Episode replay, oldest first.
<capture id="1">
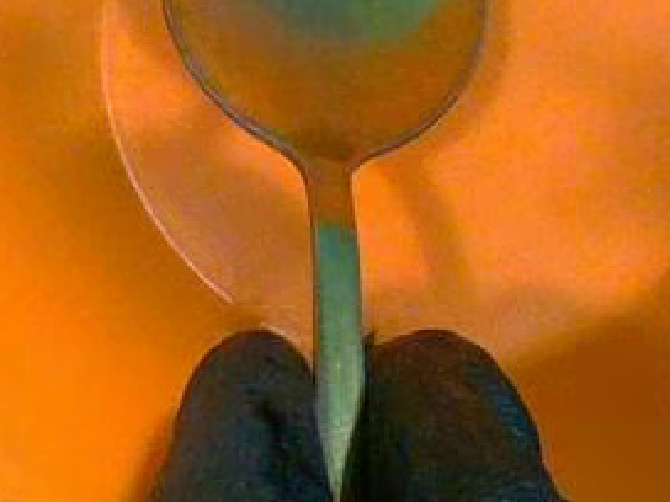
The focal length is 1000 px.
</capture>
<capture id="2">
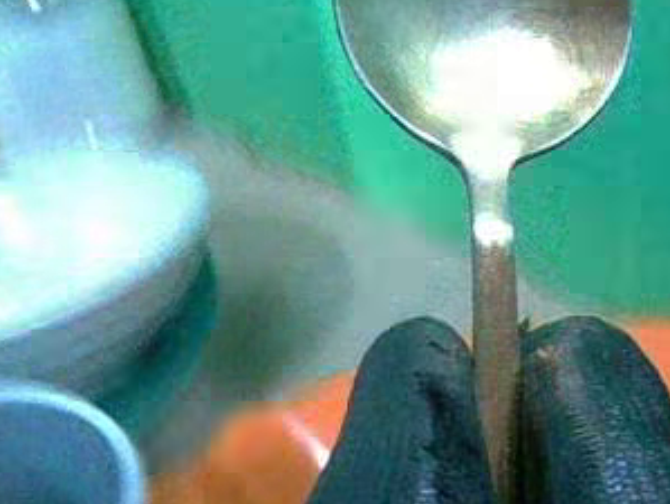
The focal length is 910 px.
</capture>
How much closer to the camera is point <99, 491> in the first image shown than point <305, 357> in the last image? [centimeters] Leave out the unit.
28.5

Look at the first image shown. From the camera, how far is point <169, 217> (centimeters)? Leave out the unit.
13.1

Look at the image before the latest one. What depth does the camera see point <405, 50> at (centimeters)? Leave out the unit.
12.4

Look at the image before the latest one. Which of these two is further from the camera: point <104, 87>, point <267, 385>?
point <104, 87>

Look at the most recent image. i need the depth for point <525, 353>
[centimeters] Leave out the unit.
9.2

